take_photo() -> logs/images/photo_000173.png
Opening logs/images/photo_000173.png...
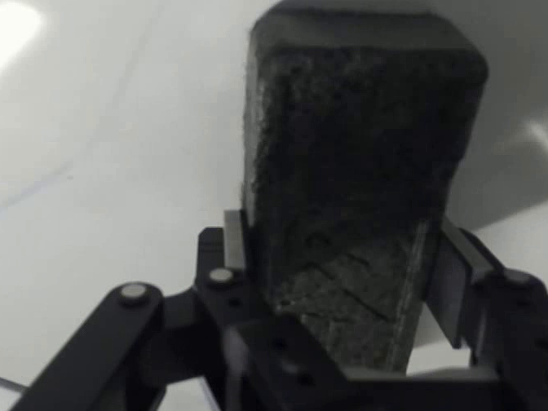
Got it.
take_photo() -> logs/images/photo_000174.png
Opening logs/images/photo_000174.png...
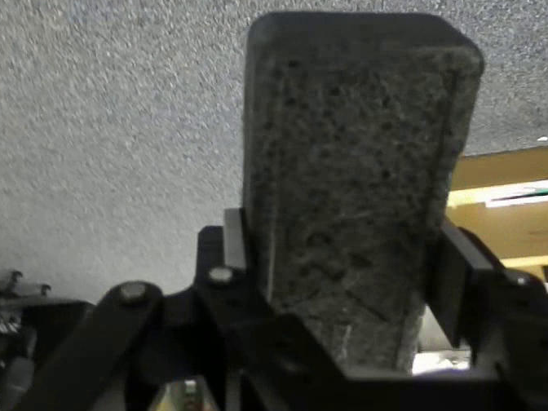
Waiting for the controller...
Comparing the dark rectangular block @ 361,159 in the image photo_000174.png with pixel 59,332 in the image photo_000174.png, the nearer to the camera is the dark rectangular block @ 361,159 in the image photo_000174.png.
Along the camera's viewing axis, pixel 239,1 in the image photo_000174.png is 1444 mm out.
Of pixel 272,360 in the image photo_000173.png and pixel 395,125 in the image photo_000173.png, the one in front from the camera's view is pixel 272,360 in the image photo_000173.png.
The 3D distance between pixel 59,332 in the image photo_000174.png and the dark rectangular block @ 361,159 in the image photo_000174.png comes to 4092 mm.
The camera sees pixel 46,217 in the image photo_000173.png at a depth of 188 mm.
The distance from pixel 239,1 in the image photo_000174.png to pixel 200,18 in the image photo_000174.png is 121 mm.
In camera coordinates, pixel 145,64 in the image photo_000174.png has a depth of 1661 mm.
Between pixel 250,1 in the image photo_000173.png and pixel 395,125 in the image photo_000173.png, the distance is 51 mm.
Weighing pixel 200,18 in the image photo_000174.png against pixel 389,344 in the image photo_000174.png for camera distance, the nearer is pixel 389,344 in the image photo_000174.png.
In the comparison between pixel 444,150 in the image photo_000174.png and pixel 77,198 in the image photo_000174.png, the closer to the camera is pixel 444,150 in the image photo_000174.png.
